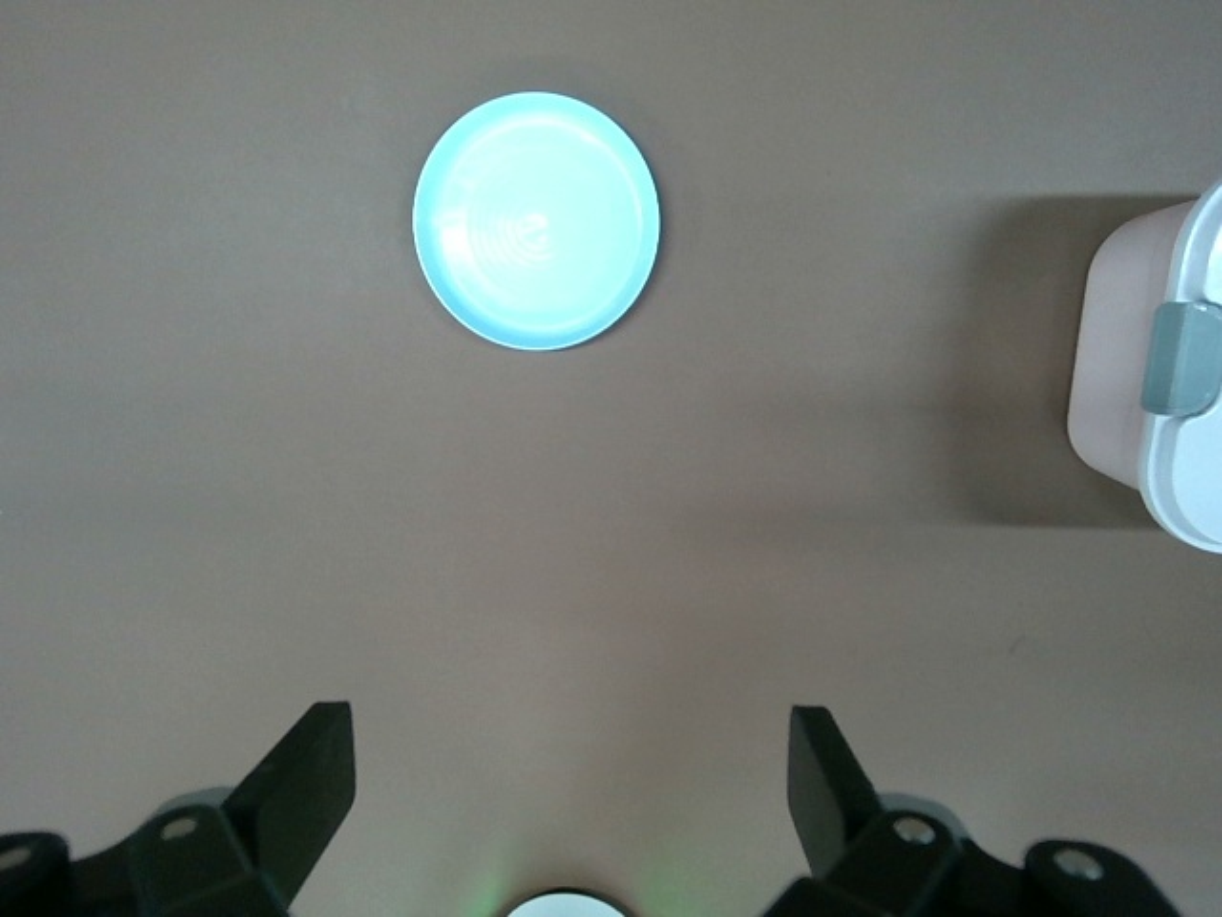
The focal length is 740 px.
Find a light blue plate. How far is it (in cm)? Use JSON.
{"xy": [537, 220], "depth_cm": 56.3}
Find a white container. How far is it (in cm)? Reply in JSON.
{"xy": [1148, 371], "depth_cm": 43.7}
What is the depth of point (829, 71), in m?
0.540
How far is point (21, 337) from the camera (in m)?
0.601
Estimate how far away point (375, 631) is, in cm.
64.5
